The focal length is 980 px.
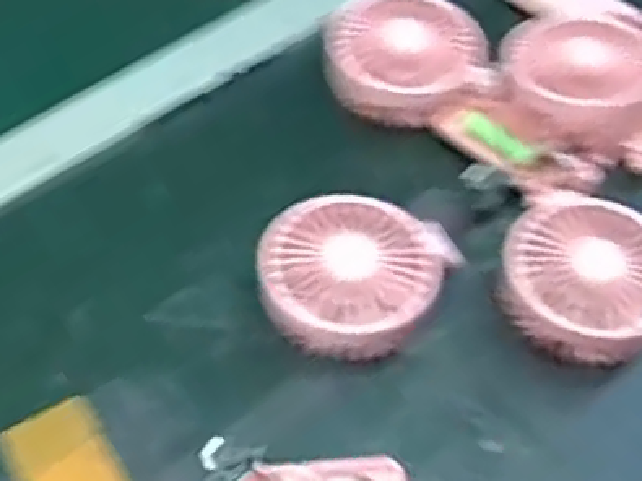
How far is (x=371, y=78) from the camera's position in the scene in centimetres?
59.9

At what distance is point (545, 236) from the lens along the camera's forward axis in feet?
1.739

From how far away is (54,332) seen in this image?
0.556 meters

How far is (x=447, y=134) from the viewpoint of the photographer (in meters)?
0.614

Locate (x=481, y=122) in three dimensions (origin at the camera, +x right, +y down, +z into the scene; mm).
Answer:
(98, -71, 608)

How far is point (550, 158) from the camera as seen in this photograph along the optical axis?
59.4cm

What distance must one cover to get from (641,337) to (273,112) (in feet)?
0.872

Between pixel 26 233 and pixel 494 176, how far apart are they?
273 mm

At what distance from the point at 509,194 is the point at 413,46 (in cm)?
11.1

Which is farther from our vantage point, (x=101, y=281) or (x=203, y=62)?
(x=203, y=62)

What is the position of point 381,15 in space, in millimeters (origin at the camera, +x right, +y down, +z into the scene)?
(37, -141, 632)

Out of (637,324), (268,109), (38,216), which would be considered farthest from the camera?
(268,109)

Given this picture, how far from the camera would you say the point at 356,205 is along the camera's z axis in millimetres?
542

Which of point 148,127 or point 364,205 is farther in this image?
point 148,127

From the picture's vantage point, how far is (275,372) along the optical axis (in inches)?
20.60

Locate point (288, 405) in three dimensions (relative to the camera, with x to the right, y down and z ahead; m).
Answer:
(-0.017, 0.088, 0.518)

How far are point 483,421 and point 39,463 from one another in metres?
0.229

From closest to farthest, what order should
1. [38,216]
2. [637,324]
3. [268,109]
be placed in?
[637,324], [38,216], [268,109]

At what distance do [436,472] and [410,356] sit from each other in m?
0.062

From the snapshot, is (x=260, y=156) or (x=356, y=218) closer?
(x=356, y=218)

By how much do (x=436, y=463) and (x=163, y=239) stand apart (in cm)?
21.1

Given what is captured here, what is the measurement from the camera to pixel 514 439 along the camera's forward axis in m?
0.510

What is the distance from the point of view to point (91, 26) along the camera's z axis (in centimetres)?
72.1
